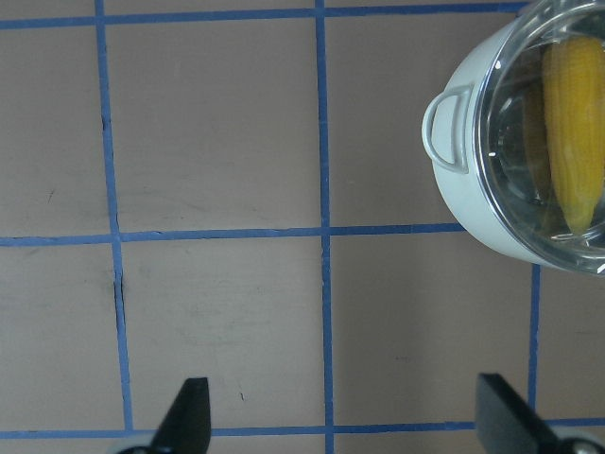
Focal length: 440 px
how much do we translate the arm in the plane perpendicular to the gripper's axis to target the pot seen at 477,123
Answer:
Right by 5.1 inches; up by 4.8 inches
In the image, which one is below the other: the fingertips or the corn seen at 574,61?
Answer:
The fingertips
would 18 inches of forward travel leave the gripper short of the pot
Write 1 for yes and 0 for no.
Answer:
0
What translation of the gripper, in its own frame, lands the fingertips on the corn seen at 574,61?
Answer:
Right by 9.0 inches; up by 7.1 inches; forward by 9.7 inches
